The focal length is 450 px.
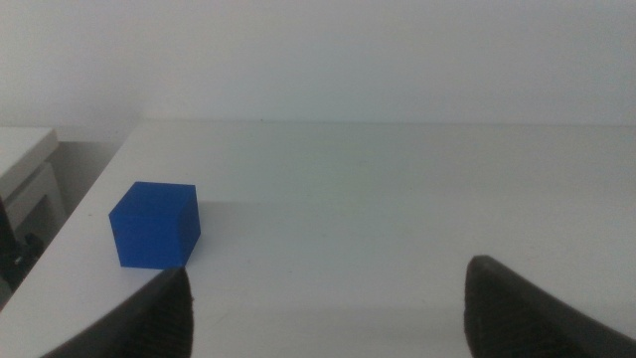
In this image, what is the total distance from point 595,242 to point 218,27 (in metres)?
0.48

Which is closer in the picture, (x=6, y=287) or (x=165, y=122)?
(x=6, y=287)

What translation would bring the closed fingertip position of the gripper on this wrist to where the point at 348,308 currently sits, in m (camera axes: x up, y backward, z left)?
(-0.065, -0.211, -0.015)

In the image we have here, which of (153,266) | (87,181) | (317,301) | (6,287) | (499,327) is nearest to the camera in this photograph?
(499,327)

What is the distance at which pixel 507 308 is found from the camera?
0.10 metres

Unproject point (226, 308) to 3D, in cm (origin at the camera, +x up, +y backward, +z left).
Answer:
(-9.3, -32.9, 7.1)

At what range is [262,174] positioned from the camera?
50.5cm

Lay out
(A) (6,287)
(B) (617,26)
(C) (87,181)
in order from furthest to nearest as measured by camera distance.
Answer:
(C) (87,181)
(B) (617,26)
(A) (6,287)

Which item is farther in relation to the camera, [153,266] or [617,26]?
[617,26]

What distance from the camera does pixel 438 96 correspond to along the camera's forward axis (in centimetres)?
61.8

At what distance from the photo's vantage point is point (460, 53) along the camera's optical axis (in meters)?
0.59

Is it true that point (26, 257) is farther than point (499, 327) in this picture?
Yes

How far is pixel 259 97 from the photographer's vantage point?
61.9 centimetres

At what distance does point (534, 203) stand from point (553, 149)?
0.496 feet

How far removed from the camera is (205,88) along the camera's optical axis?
0.61m

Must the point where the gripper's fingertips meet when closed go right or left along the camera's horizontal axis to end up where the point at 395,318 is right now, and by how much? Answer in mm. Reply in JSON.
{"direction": "right", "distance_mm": 48}

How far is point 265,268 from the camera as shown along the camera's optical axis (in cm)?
36.7

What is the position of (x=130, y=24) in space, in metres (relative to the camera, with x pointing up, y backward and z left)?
(0.199, -0.571, 0.243)

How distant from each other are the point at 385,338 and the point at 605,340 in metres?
0.24

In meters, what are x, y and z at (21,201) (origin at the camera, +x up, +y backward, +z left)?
(-0.024, -0.547, 0.366)

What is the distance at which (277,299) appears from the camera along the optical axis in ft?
1.11

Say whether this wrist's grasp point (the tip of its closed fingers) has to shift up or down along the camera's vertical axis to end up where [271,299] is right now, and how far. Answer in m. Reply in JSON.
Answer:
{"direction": "down", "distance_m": 0.060}

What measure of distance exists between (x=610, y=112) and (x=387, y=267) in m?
0.47

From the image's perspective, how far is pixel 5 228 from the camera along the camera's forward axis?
445mm

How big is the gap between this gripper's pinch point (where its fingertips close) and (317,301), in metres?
0.23

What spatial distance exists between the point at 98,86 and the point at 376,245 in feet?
1.47

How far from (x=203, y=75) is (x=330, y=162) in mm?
218
